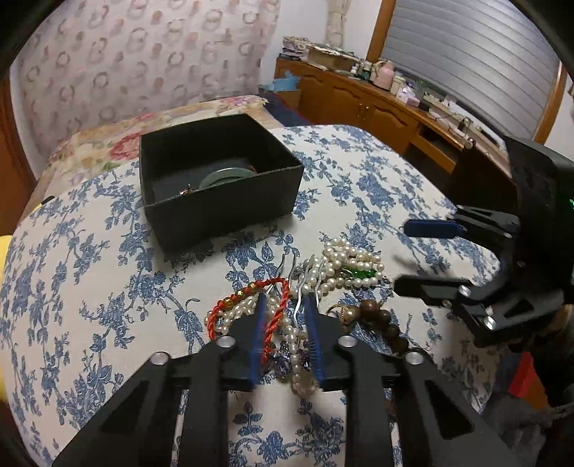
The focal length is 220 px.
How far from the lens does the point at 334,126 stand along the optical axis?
386 mm

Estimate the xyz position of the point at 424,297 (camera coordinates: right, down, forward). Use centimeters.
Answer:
(8.7, 3.4, 11.7)

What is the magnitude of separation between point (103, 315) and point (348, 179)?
1.010 feet

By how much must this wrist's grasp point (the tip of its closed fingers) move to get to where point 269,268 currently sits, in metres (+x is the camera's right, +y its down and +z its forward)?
(-0.014, -0.016, 0.047)

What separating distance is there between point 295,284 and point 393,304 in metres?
0.09

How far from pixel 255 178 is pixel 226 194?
24 mm

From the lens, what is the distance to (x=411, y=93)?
1.02m

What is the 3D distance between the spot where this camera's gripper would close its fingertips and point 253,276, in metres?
0.05

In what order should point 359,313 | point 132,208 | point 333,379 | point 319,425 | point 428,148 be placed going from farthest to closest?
point 428,148
point 132,208
point 359,313
point 319,425
point 333,379

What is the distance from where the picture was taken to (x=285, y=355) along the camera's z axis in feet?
0.40

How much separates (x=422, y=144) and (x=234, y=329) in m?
1.35

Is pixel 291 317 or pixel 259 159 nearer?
pixel 291 317

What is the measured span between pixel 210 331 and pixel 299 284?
0.243 feet

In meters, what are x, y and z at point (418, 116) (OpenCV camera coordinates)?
(0.746, -0.724, 0.932)

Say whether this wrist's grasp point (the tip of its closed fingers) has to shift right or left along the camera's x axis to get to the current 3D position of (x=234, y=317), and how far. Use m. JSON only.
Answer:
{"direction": "left", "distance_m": 0.036}

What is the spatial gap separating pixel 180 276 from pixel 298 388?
120mm

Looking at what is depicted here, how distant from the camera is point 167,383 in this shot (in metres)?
0.06

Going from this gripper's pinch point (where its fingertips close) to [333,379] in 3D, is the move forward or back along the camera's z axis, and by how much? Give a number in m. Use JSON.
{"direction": "back", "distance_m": 0.067}

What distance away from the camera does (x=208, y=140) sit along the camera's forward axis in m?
0.23

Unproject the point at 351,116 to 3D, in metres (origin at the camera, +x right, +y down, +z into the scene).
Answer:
(0.454, -0.893, 1.312)

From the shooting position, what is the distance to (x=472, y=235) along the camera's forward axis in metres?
0.15

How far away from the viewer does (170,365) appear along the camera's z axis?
2.53 inches

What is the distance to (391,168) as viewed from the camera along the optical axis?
0.32m

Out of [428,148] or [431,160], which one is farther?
[431,160]

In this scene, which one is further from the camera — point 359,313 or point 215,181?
point 215,181

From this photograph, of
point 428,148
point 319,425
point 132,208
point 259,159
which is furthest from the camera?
point 428,148

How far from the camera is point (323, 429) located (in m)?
0.11
